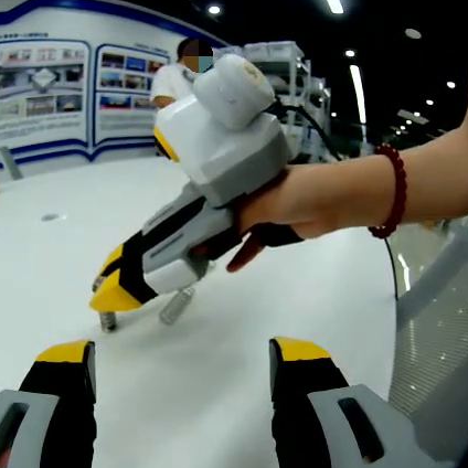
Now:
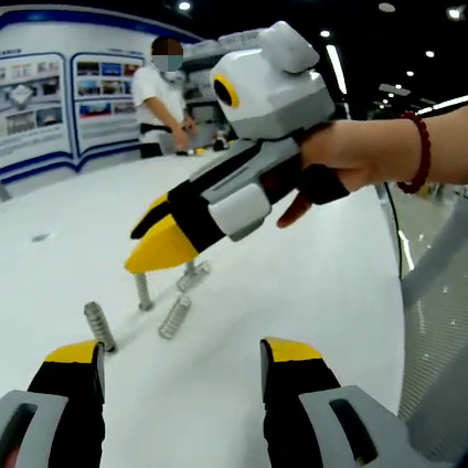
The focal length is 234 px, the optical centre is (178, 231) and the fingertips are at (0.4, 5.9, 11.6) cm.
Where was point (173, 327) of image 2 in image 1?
[174, 313]
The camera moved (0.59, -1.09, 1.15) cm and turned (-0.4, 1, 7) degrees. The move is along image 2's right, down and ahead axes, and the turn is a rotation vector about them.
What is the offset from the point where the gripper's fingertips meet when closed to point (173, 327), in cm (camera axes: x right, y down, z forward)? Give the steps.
Match in image 1: (174, 313)
Lens distortion: too large to triangulate
Depth by eye ≈ 21.1 cm
Right of the camera ≈ -0.4 cm
Down from the camera ≈ 9.2 cm
Offset = (right, down, depth) - fingertips = (-0.4, 9.2, 21.1) - (0.4, 5.9, 11.6) = (-0.8, 3.3, 9.5) cm
Would the fingertips close on that exact spot? no
